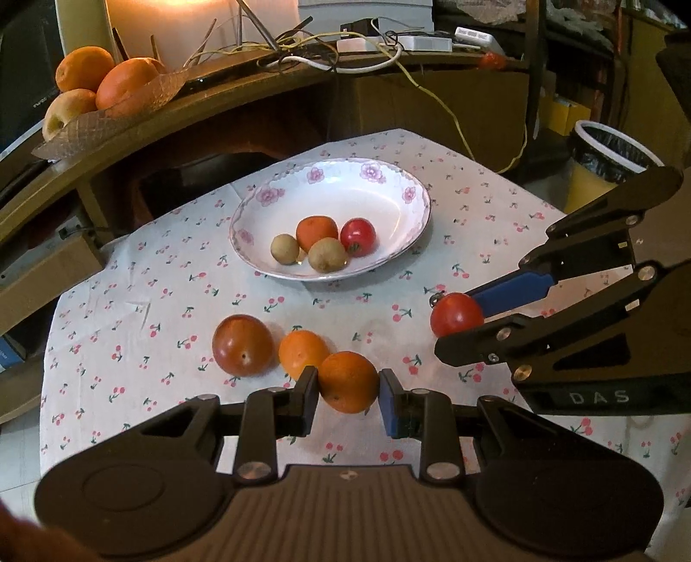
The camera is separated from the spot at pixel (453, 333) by 151 millimetres.
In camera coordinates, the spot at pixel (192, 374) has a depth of 219 millimetres.
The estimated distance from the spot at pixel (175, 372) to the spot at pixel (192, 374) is 16 millimetres.
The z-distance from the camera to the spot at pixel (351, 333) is 231 millimetres.
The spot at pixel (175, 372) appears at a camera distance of 220 millimetres.
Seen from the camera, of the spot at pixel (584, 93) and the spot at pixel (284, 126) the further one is the spot at pixel (584, 93).
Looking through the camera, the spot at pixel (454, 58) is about 430 millimetres away.
